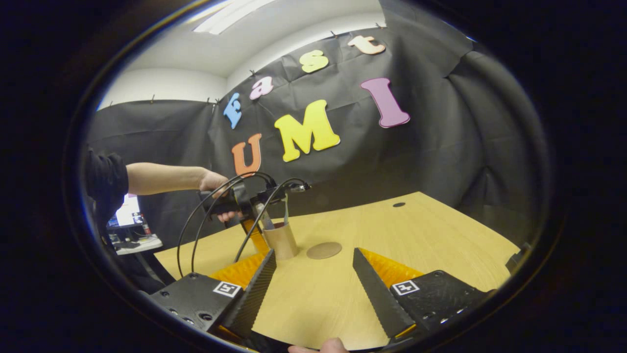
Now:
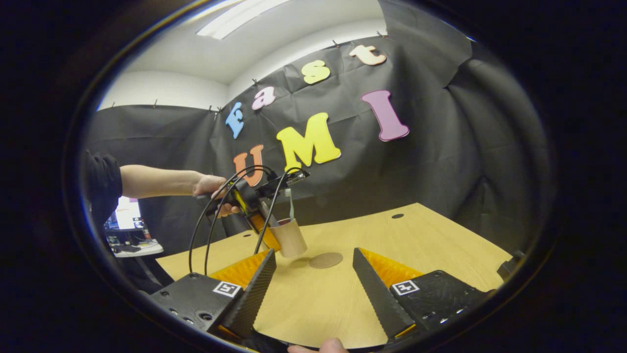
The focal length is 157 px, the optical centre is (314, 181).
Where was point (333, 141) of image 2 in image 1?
[332, 128]
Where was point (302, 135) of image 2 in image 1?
[301, 122]
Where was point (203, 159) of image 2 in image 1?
[201, 150]
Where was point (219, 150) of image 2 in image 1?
[217, 141]
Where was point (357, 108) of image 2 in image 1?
[356, 95]
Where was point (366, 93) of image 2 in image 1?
[365, 81]
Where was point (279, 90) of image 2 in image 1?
[277, 80]
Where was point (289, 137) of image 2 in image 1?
[287, 124]
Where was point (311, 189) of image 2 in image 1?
[309, 177]
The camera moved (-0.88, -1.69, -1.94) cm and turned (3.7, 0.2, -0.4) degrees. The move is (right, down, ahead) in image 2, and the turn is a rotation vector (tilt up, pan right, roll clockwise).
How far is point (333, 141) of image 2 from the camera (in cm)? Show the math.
In image 1: (332, 128)
Lens distortion: too large to triangulate
Estimated depth ≈ 76.4 cm
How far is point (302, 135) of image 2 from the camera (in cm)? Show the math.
In image 1: (301, 122)
Lens distortion: too large to triangulate
Estimated depth ≈ 84.8 cm
